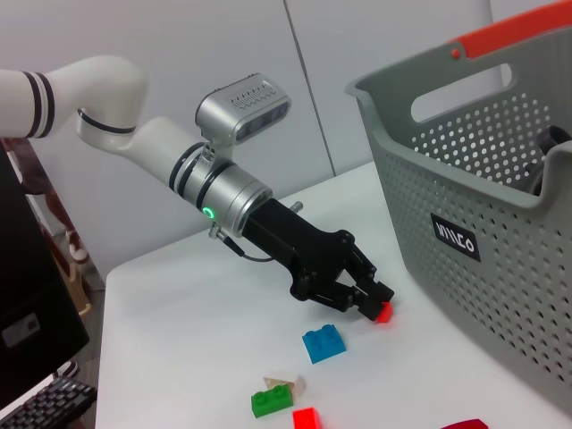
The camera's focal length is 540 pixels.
Question: Work out how far the block at (384, 311) is from the spot at pixel (172, 24). In cm, please.
Answer: 50.5 centimetres

Question: Work out how far the spot at pixel (105, 126) is from the spot at pixel (359, 282). In cm, please.
Answer: 27.8 centimetres

Question: Work out how far the spot at pixel (189, 124) is from the spot at pixel (415, 31). In cm, please.
Answer: 37.5 centimetres

Question: Work out how far the spot at pixel (252, 364) is from the spot at pixel (490, 47). In cm, please.
Answer: 37.7 centimetres

Question: Work out how far the block at (384, 311) is from the camera's viewpoint. In cm, please.
Answer: 49.4 centimetres

Question: The spot at pixel (490, 47) and the spot at pixel (415, 31): which of them is farther from the lens?
Answer: the spot at pixel (415, 31)

Question: Which of the spot at pixel (105, 126) and the spot at pixel (172, 24) is the camera farther from?
Answer: the spot at pixel (172, 24)

Question: Quick one: the spot at pixel (189, 124) or the spot at pixel (359, 282), which is farther out from the camera?
Answer: the spot at pixel (189, 124)

